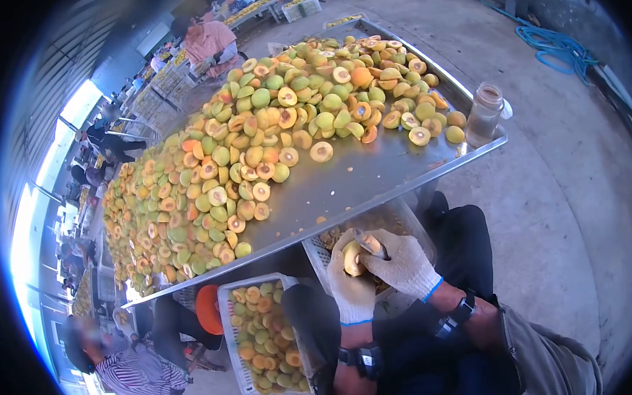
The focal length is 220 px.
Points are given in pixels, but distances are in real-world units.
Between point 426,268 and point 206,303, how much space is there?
1.035 meters

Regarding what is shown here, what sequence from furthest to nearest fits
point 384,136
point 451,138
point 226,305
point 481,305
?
point 226,305
point 384,136
point 451,138
point 481,305

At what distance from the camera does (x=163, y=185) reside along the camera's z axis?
27.68 inches

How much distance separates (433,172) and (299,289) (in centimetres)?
45.1

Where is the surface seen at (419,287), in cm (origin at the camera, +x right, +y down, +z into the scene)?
(16.0, 14.1, 29.1)

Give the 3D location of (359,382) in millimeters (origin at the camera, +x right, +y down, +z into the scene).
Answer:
(70, 339, 285)

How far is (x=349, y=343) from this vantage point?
1.055 feet

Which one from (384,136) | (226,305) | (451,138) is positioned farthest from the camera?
(226,305)

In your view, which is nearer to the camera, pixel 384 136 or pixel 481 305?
pixel 481 305

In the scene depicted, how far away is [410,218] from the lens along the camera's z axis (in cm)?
64.8

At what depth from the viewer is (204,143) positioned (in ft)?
2.141

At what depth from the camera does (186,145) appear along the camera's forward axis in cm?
65.2

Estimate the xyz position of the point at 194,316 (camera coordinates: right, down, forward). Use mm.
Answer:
(-746, 687, 1005)

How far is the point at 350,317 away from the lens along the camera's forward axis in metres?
0.325

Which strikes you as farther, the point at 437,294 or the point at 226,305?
the point at 226,305

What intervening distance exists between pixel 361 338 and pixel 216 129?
0.704m

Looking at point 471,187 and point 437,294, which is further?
point 471,187

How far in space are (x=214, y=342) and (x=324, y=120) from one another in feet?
4.325

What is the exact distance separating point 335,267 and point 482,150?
1.619 ft

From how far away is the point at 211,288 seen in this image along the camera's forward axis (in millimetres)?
931

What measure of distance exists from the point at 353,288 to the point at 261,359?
26.88 inches

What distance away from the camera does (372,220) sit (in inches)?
35.42

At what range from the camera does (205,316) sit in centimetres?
87.6
